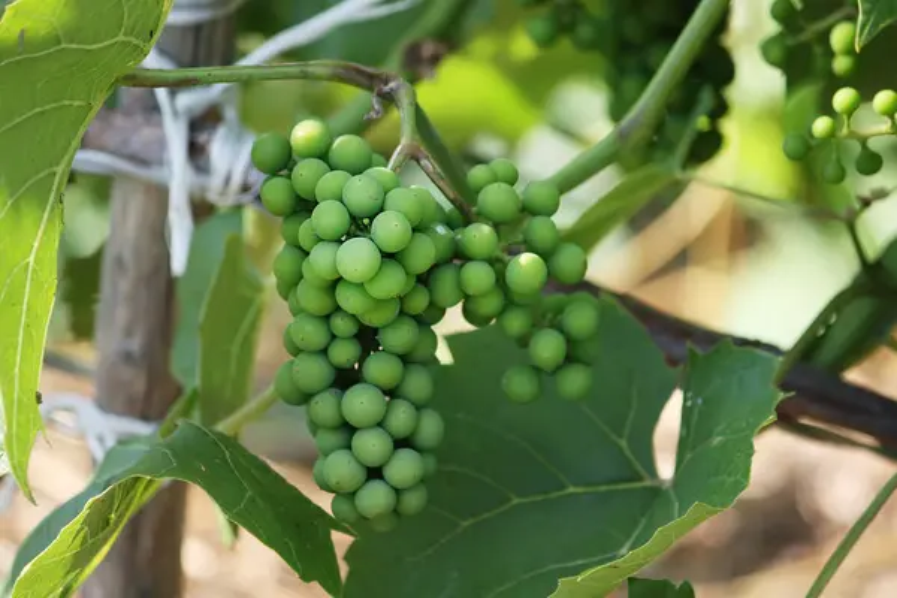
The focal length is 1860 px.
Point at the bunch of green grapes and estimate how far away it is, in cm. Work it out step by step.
Pixel: (358, 317)
Endpoints: (322, 123), (387, 526)
Apparent size = sqrt((387 - 322)^2 + (526 - 123)^2) = 408 px
Physical size ≈ 11.3 cm
Depth = focal length * physical size / apparent size = 1860 * 11.3 / 408 = 51.5 cm
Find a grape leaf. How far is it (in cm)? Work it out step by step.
Pixel: (229, 334)
Endpoints: (216, 422), (241, 235)
Apparent size = sqrt((241 - 216)^2 + (422 - 235)^2) = 189 px
Physical size ≈ 7.0 cm
Depth = focal length * physical size / apparent size = 1860 * 7.0 / 189 = 68.9 cm
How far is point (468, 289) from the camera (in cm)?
50.7
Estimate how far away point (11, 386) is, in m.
0.455
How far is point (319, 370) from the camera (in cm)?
51.7
